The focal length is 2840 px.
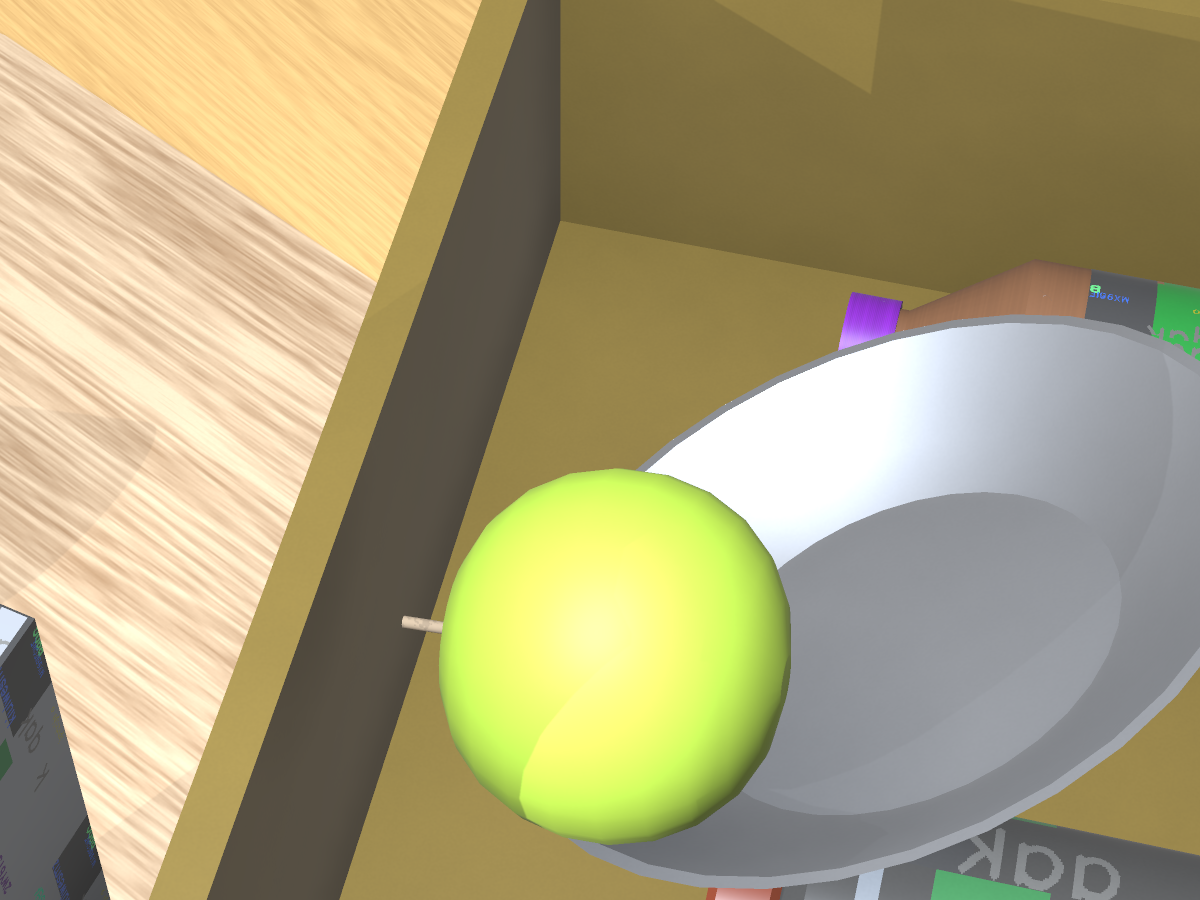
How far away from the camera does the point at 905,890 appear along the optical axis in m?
0.584

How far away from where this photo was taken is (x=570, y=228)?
796 millimetres

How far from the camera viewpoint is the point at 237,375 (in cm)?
76.7

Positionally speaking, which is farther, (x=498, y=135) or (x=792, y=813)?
(x=498, y=135)

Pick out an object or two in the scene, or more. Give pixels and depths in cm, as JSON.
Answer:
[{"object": "plate", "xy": [950, 584], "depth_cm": 62.3}]

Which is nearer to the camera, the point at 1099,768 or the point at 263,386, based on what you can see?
the point at 1099,768

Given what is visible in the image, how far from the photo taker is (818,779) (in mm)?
592

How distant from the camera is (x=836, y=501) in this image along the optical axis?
0.658m

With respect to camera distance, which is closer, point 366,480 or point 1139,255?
point 366,480

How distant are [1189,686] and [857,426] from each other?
11.7 cm

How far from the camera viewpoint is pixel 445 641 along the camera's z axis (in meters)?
0.559

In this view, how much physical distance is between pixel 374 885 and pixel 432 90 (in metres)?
0.262

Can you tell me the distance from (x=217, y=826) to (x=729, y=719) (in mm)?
101

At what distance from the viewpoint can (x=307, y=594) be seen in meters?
0.581

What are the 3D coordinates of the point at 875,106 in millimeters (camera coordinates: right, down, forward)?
(71, -88, 733)

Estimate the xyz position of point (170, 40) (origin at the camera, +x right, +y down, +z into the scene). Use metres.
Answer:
(-0.127, -0.121, 0.842)

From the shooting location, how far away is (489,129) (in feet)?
2.193

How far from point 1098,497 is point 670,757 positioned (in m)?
0.133
